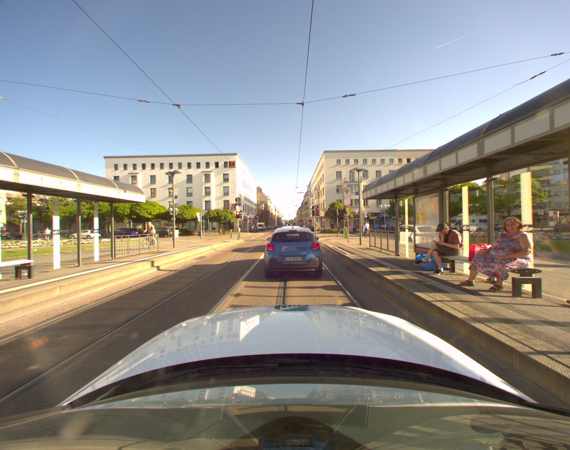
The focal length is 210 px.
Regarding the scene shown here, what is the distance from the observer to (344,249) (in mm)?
10033

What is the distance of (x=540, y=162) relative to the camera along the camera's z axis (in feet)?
11.6

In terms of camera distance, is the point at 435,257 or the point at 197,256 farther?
the point at 197,256

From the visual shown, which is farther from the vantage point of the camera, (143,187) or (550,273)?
(143,187)

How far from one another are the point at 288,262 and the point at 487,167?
4.97m

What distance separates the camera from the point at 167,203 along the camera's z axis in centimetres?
4853

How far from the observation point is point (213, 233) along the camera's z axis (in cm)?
4421

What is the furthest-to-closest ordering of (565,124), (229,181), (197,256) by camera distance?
(229,181) → (197,256) → (565,124)

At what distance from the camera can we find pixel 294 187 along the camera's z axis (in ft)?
75.1

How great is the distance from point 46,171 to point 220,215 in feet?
110

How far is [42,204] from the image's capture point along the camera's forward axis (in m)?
55.4

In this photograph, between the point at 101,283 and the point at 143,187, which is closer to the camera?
the point at 101,283

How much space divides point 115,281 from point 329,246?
9.08 m

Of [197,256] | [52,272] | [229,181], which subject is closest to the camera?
[52,272]

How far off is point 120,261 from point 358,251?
935cm

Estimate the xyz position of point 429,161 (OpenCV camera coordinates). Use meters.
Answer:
(2.86, -1.25, 4.36)

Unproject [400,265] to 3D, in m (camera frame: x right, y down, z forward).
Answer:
(3.15, 1.18, 6.04)

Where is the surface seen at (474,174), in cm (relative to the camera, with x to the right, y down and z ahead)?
(425, -111, 487)

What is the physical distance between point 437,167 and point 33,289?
330 inches

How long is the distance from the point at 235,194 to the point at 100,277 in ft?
145

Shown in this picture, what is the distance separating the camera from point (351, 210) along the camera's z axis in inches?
1607

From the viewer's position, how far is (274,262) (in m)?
5.90

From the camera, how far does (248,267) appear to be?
7729 mm
